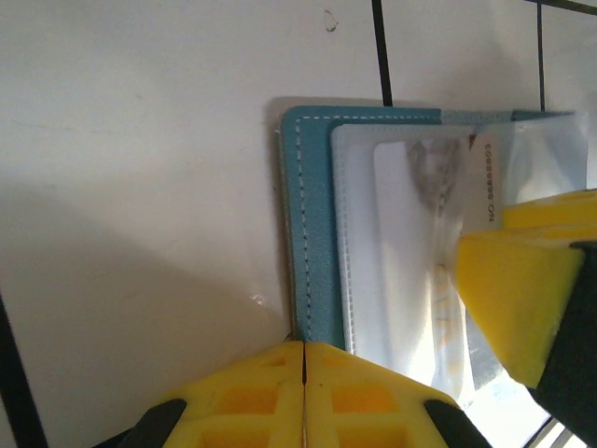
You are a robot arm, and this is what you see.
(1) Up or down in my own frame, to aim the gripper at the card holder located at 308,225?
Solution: up
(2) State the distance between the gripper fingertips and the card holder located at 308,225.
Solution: roughly 3.5 cm
